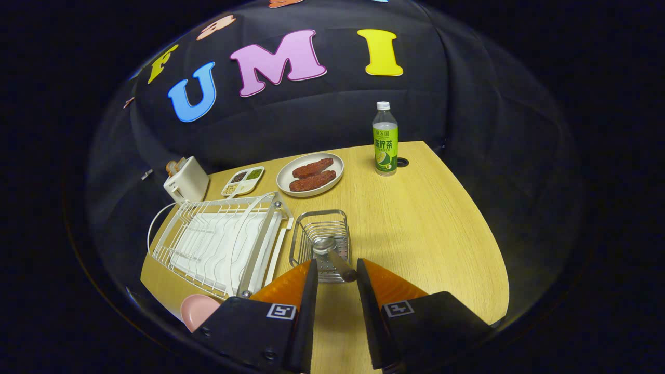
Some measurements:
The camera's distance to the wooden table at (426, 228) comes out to 0.283 meters.
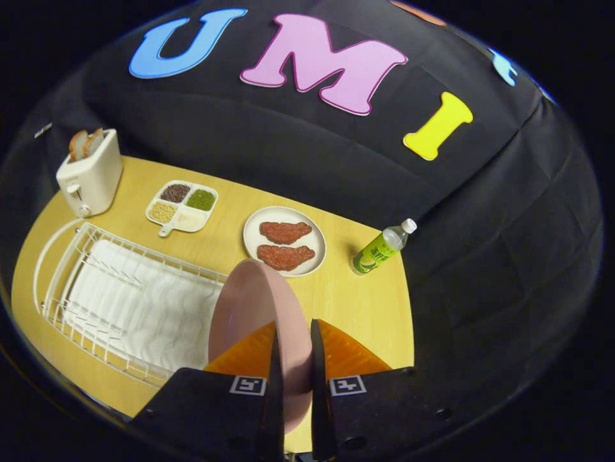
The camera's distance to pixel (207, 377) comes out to 0.057 meters.
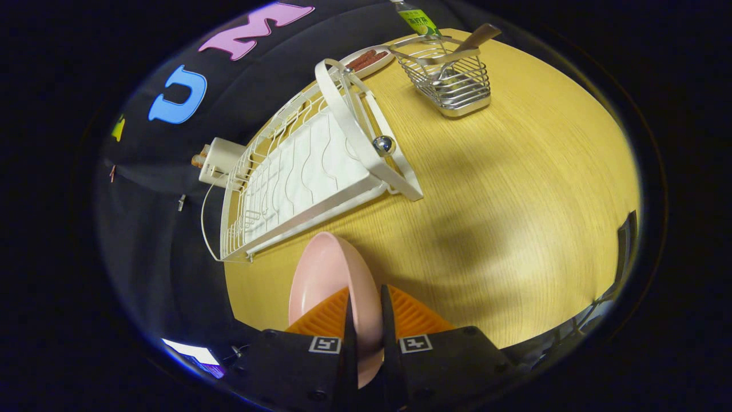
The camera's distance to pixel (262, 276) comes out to 0.327 meters.
